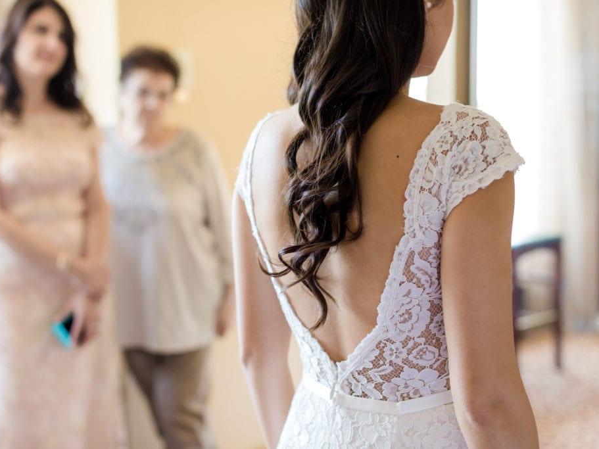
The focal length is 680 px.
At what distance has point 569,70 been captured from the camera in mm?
1603

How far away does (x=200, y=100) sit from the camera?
8.10 feet

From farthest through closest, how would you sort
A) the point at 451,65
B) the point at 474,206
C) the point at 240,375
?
the point at 240,375 > the point at 451,65 > the point at 474,206

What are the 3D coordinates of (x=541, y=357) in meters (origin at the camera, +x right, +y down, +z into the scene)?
(0.62, 0.34, 1.76)

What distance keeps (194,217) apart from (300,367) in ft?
2.06

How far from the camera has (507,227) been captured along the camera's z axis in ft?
2.41

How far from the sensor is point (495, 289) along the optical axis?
0.74m

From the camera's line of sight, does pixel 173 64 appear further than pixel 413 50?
Yes

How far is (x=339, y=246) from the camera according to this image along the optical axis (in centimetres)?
82

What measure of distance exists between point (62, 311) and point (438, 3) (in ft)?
5.17

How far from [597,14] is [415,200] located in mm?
1004

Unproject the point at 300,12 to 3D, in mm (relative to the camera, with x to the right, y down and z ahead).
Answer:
(2, -263, 842)

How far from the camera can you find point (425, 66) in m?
0.84

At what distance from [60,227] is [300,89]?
137 cm

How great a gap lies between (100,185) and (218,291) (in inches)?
21.6

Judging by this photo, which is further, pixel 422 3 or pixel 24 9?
pixel 24 9

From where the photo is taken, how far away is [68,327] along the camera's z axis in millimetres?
1999

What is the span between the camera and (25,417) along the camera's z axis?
1.97m

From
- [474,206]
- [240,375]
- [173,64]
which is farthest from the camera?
[240,375]

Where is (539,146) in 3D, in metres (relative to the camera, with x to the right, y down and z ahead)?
(0.58, -0.19, 1.66)

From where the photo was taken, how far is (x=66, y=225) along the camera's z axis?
2.03m

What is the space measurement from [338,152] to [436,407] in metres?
0.35
